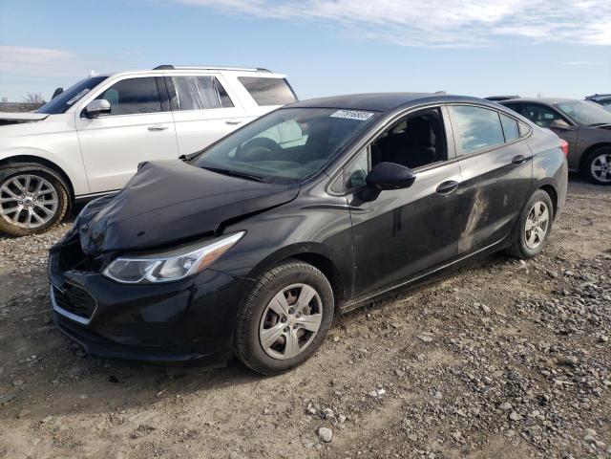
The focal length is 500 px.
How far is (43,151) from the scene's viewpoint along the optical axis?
5742mm

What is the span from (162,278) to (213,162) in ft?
4.76

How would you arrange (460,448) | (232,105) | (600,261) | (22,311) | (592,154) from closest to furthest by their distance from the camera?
(460,448), (22,311), (600,261), (232,105), (592,154)

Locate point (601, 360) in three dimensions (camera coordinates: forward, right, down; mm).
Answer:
(3135, 1848, 818)

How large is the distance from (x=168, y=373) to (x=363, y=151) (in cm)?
186

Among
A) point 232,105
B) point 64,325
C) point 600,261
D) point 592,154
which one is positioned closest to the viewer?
point 64,325

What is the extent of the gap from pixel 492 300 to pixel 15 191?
5.16 metres

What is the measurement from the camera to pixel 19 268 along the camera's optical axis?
15.5ft

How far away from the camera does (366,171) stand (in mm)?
3348

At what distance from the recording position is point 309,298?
9.90ft

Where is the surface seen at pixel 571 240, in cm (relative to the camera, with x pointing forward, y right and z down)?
(546, 289, 12)

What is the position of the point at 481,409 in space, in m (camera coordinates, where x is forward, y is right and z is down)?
(2.70, 0.95, 0.97)

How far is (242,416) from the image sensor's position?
2678 mm

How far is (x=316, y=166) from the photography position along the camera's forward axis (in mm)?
3264

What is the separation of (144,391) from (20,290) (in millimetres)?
2015

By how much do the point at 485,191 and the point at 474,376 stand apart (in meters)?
1.58

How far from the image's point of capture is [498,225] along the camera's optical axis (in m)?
4.21

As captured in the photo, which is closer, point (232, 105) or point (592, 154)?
point (232, 105)

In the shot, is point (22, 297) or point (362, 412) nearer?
point (362, 412)

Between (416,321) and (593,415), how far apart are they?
51.1 inches

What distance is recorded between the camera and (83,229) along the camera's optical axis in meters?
3.27

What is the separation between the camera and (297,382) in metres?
2.97

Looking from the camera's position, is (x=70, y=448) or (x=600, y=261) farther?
(x=600, y=261)
